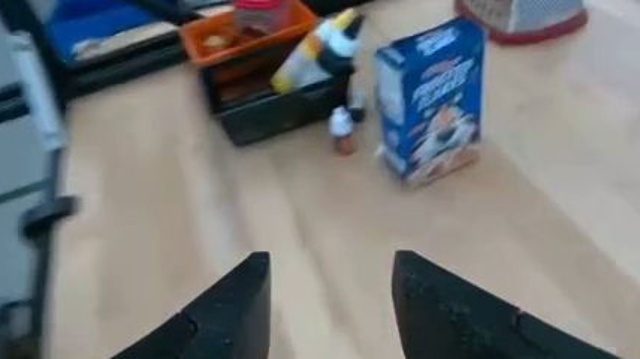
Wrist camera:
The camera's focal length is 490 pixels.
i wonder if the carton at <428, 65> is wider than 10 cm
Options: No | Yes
No
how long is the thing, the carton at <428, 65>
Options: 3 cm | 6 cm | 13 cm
13 cm
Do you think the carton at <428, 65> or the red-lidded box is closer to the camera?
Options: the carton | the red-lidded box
the carton
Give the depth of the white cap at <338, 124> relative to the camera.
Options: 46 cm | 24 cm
46 cm
